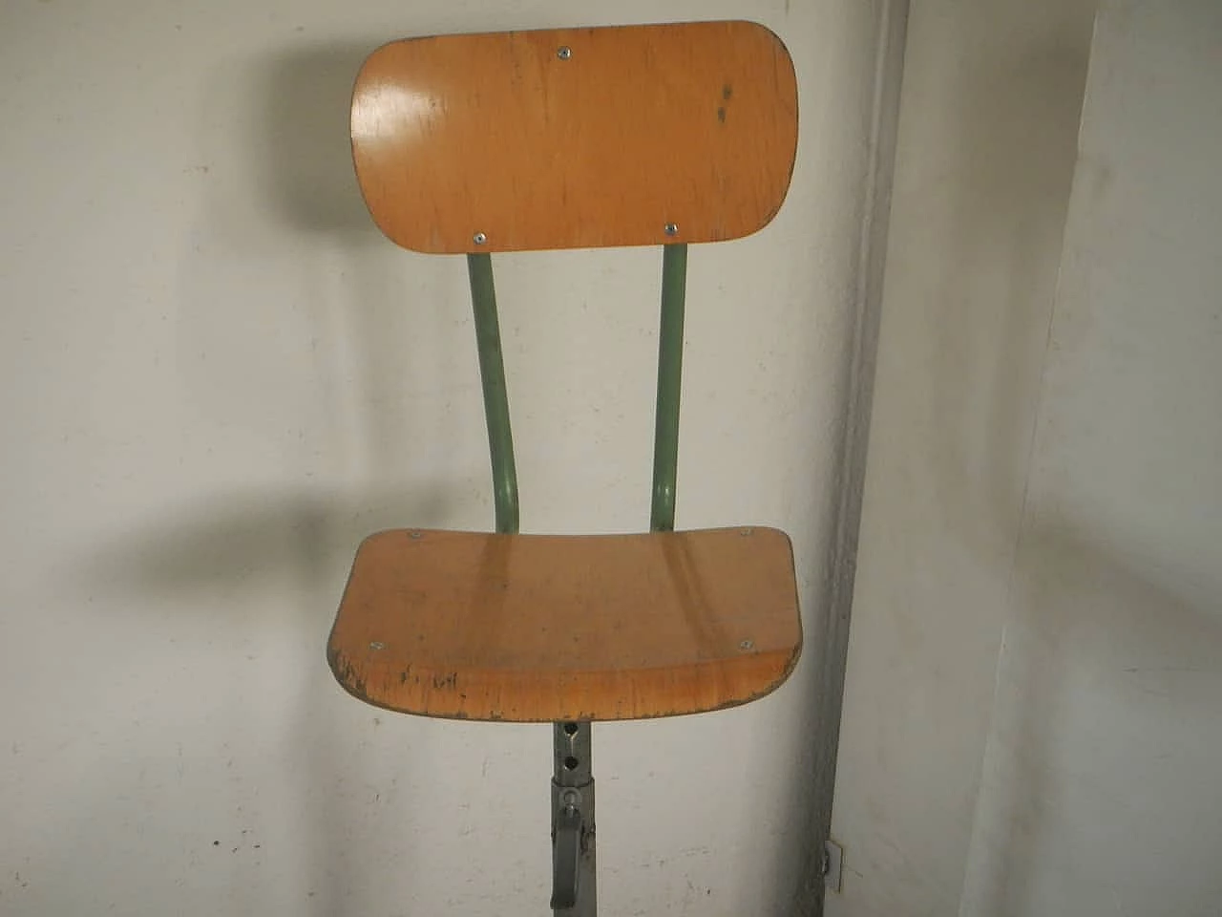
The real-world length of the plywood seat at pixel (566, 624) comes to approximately 0.35 m.
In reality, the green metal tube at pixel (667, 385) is 0.02 m wide.
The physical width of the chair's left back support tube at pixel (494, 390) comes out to 0.02 m.
